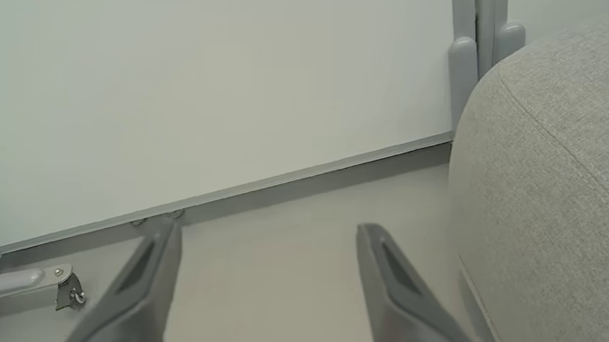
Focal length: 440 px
- Compared with the point at (593, 110), is the point at (341, 272) closer to the camera? Return a boolean.
- false
- The point at (597, 215) and the point at (24, 48): which of them is farther from the lens?
- the point at (24, 48)
- Could you estimate how far the point at (260, 23) is from the camera? Round it.
- 64 cm
- From where this photo was taken, how far away is the point at (271, 7)? Round it.
- 63 cm
- the point at (406, 231) further than 110 cm from cam
Return a boolean.
- false
- Could you work out the distance between the point at (597, 215) and the point at (260, 23)? Round it.
- 49 cm
